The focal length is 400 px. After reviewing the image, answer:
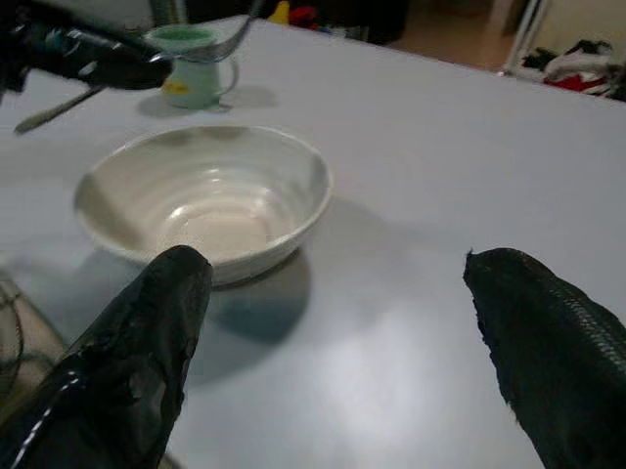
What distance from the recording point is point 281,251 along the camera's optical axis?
0.747 feet

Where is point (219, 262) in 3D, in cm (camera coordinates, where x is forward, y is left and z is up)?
(20.3, 4.7, -1.6)

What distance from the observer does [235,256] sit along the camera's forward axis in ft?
0.68

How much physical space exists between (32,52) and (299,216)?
0.17 metres

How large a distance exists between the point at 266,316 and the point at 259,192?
103 mm

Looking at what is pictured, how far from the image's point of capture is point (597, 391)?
62 millimetres

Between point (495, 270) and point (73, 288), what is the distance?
0.877 feet

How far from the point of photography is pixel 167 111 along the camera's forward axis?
0.48m

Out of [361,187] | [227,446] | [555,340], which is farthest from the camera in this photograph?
[361,187]

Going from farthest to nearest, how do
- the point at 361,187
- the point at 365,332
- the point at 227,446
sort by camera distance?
the point at 361,187 → the point at 365,332 → the point at 227,446

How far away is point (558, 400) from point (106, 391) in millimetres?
73

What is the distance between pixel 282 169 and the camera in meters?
0.30

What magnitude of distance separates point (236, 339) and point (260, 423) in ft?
0.17

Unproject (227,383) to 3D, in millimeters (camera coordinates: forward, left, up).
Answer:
(212, 45, -81)

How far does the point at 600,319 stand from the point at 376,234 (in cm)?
24.3

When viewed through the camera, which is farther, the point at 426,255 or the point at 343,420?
the point at 426,255

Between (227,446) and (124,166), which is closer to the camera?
(227,446)

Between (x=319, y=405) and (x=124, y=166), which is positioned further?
(x=124, y=166)

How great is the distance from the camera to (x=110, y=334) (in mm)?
62

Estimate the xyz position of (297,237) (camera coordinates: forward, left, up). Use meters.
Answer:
(0.228, 0.008, -0.004)

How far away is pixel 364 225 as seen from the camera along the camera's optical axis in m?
0.32

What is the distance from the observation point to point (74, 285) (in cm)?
26.6

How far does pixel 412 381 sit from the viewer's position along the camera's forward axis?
21.5cm
